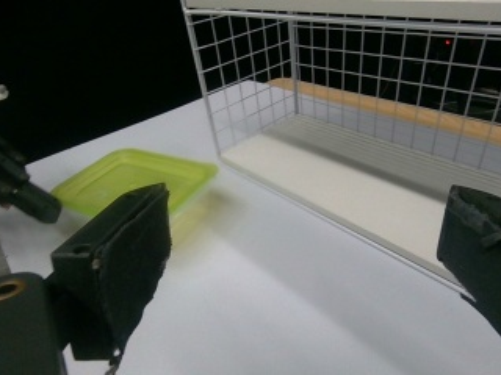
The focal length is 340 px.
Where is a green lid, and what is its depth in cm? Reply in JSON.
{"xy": [130, 167], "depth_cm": 39.0}
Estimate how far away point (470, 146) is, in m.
0.407
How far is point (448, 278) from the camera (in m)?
0.266
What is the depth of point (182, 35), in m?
1.180
